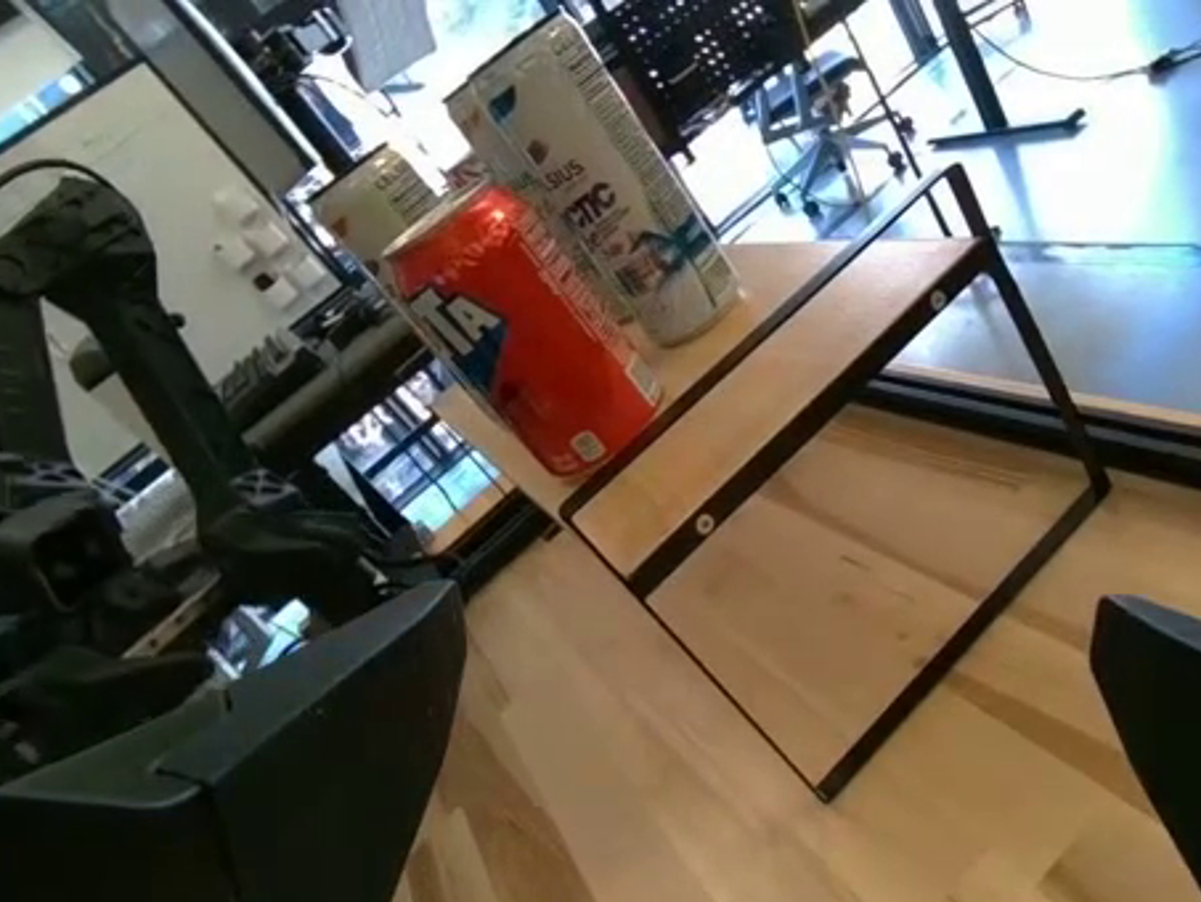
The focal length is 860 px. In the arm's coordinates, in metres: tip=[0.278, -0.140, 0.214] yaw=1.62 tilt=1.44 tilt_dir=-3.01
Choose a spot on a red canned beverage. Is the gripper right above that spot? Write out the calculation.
Red canned beverage: at (505, 306)
Spot straight below the gripper: below the image
Error right in the image ≈ -0.098 m
Error up in the image ≈ 0.237 m
Image right, in the arm's axes = (cos(yaw), sin(yaw)) = (cos(1.62), sin(1.62)) = (-0.049, 0.999)
Image up, in the arm's axes = (-sin(yaw), cos(yaw)) = (-0.999, -0.049)
Move = error right · image right + error up · image up = -0.098 · (-0.049, 0.999) + 0.237 · (-0.999, -0.049) = (-0.232, -0.110) m
Goal = tip + move = (0.278, -0.140) + (-0.232, -0.110) = (0.046, -0.250) m
Distance to move = √((-0.232)² + (-0.110)²) = 0.257 m
Lined up (within 0.02 m)? 0.257 ≥ 0.02, so no
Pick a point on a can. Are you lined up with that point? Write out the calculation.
Can: at (539, 110)
Spot straight below the gripper: below the image
Error right in the image ≈ -0.063 m
Error up in the image ≈ 0.322 m
Image right, in the arm's axes = (cos(yaw), sin(yaw)) = (cos(1.62), sin(1.62)) = (-0.049, 0.999)
Image up, in the arm's axes = (-sin(yaw), cos(yaw)) = (-0.999, -0.049)
Move = error right · image right + error up · image up = -0.063 · (-0.049, 0.999) + 0.322 · (-0.999, -0.049) = (-0.319, -0.079) m
Goal = tip + move = (0.278, -0.140) + (-0.319, -0.079) = (-0.041, -0.219) m
Distance to move = √((-0.319)² + (-0.079)²) = 0.329 m
Lined up (within 0.02 m)? 0.329 ≥ 0.02, so no
